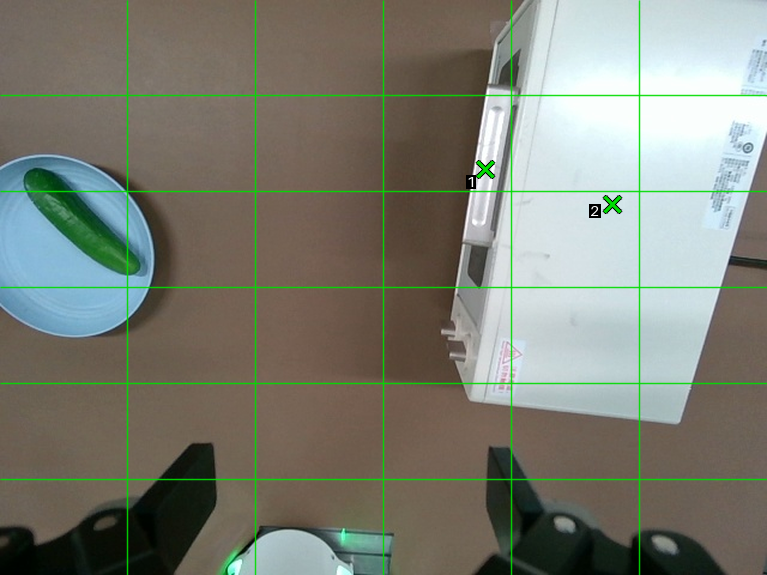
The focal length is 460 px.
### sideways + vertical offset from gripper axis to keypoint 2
Right: 19.4 centimetres, then up: 9.3 centimetres.

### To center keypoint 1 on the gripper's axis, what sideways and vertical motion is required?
Right: 9.0 centimetres, then up: 12.3 centimetres.

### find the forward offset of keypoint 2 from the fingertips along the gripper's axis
24.0 centimetres.

